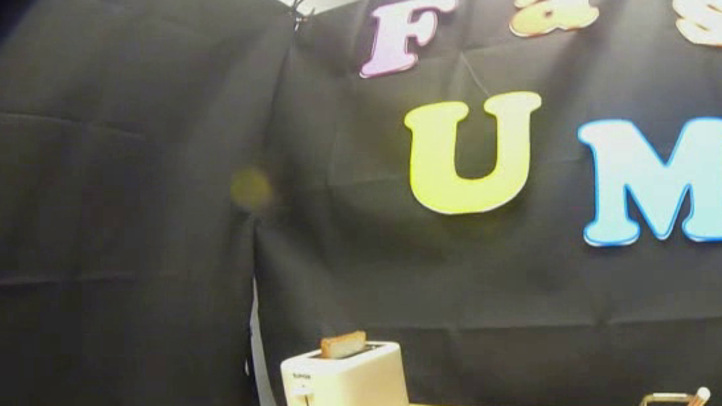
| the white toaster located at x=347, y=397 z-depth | 56 cm |
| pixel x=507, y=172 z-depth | 87 cm |
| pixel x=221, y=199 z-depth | 123 cm |
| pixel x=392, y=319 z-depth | 95 cm |
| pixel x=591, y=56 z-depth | 84 cm |
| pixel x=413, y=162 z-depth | 103 cm |
